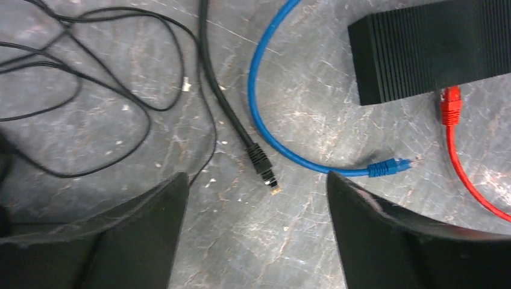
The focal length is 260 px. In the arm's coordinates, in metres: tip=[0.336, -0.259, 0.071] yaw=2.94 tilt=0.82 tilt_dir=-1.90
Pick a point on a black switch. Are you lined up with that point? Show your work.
Black switch: pixel (434, 48)
Where the gripper would land if lowered vertically: (246, 163)
Offset right in the picture: about 0.142 m
Offset up in the picture: about 0.088 m
Picture right, in the arm's axes = (cos(yaw), sin(yaw)) = (cos(2.94), sin(2.94)) = (-0.980, 0.200)
Picture up, in the arm's axes = (-sin(yaw), cos(yaw)) = (-0.200, -0.980)
Move = offset right * picture right + offset up * picture up = 0.142 * (-0.980, 0.200) + 0.088 * (-0.200, -0.980) = (-0.157, -0.058) m
New position = tip + move = (0.336, -0.259) + (-0.157, -0.058) = (0.179, -0.317) m
Length of the move = sqrt((-0.157)^2 + (-0.058)^2) = 0.167 m
Lined up (within 0.02 m)? 0.167 >= 0.02, so no
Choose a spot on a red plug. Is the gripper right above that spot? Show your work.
Red plug: pixel (450, 106)
Where the gripper would land if lowered vertically: (246, 163)
Offset right in the picture: about 0.171 m
Offset up in the picture: about 0.045 m
Picture right, in the arm's axes = (cos(yaw), sin(yaw)) = (cos(2.94), sin(2.94)) = (-0.980, 0.200)
Picture up, in the arm's axes = (-sin(yaw), cos(yaw)) = (-0.200, -0.980)
Move = offset right * picture right + offset up * picture up = 0.171 * (-0.980, 0.200) + 0.045 * (-0.200, -0.980) = (-0.177, -0.010) m
New position = tip + move = (0.336, -0.259) + (-0.177, -0.010) = (0.159, -0.269) m
Length of the move = sqrt((-0.177)^2 + (-0.010)^2) = 0.177 m
Lined up (within 0.02 m)? 0.177 >= 0.02, so no
